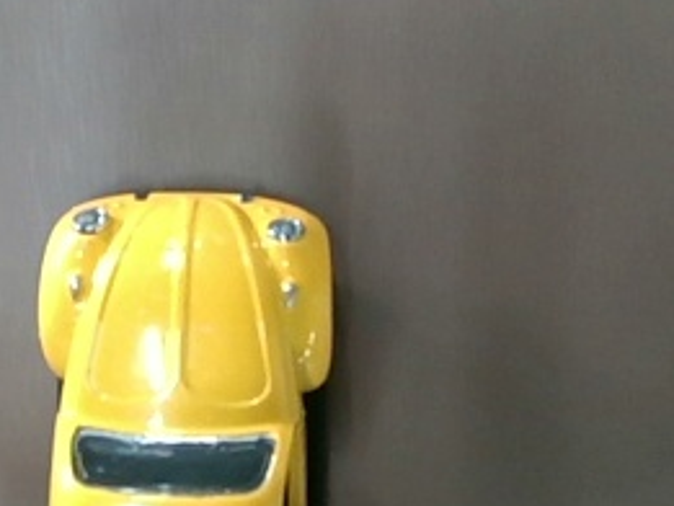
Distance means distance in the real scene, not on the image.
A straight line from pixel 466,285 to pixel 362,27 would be 1.8 inches long.
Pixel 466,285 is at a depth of 6.8 inches.
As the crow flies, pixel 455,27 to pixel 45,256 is 3.1 inches.
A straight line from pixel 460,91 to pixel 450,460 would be 2.5 inches long.
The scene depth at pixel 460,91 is 6.6 inches.
